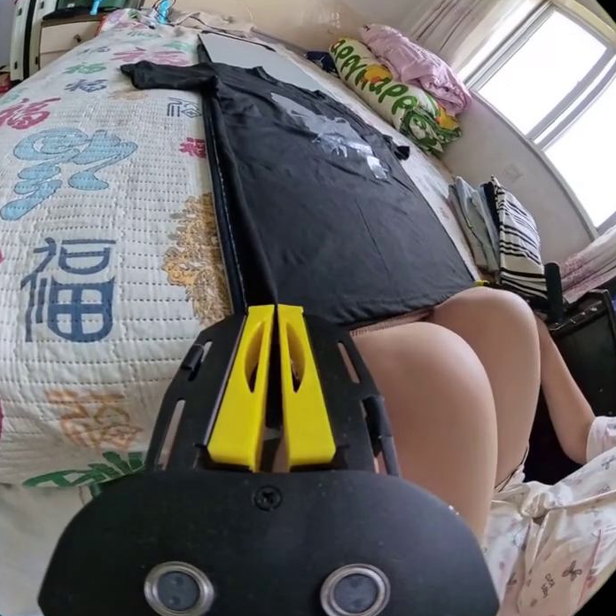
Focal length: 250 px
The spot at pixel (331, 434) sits 7 centimeters from the camera.
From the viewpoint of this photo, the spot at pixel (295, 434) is 7 centimeters away.
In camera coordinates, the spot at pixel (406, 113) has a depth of 122 centimeters.
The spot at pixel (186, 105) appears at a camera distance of 33 centimeters.
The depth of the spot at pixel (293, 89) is 59 centimeters.
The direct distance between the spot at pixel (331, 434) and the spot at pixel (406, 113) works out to 181 centimeters.
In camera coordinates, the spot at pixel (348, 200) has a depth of 39 centimeters.
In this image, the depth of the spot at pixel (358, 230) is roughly 36 centimeters.
